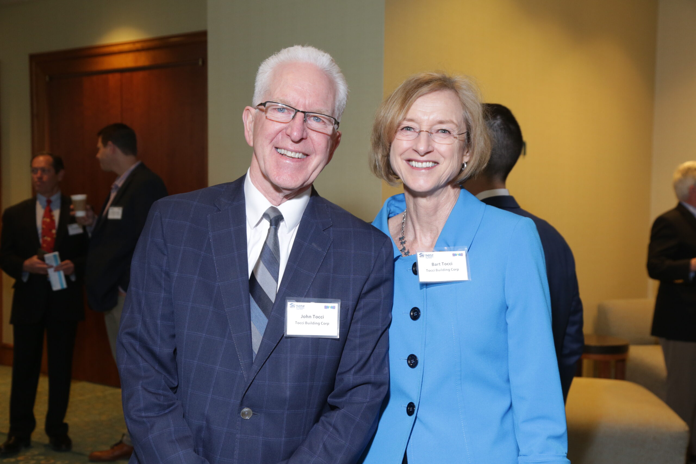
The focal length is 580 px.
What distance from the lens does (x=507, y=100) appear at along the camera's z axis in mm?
4328

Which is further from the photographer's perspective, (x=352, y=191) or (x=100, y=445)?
(x=100, y=445)

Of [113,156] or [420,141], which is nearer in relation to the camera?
[420,141]

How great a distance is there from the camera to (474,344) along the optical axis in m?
1.48

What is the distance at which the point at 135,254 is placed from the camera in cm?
150

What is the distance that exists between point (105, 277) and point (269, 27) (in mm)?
1838

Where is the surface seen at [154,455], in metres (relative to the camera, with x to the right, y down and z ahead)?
(-0.47, 0.54, 1.38)

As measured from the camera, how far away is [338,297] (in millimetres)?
1509

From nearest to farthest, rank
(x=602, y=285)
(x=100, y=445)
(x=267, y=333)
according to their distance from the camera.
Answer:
1. (x=267, y=333)
2. (x=100, y=445)
3. (x=602, y=285)

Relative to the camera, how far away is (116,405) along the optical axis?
4.67m

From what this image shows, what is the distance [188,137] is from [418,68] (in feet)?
7.52

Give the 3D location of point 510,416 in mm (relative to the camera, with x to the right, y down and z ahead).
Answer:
(420, 477, 1489)

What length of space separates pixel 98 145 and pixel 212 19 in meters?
1.31

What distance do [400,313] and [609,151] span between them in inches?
196

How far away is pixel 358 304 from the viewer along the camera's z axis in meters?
1.54

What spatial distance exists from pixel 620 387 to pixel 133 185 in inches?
129

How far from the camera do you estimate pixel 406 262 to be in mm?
1645

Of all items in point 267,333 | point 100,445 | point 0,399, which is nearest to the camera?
point 267,333

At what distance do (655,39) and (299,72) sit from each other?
623 centimetres

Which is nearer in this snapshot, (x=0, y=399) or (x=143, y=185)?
(x=143, y=185)

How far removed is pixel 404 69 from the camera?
322 centimetres

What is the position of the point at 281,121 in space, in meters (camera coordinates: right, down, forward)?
(-0.18, -0.30, 1.55)

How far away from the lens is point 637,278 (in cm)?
636
